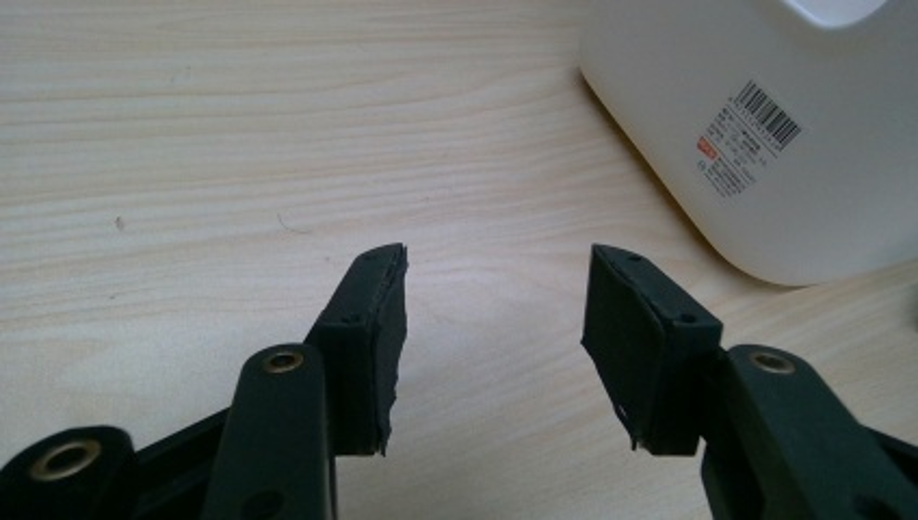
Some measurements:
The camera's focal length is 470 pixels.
What width must the gripper clear to close on the sticker?

34 mm

Say the depth of the sticker.

154 mm

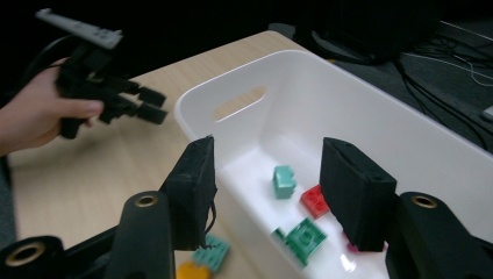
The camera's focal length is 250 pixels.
What width must the gripper clear to close on the studs-up teal brick at (283, 180)?

30 mm

Say the depth of the studs-up teal brick at (283, 180).

320 mm

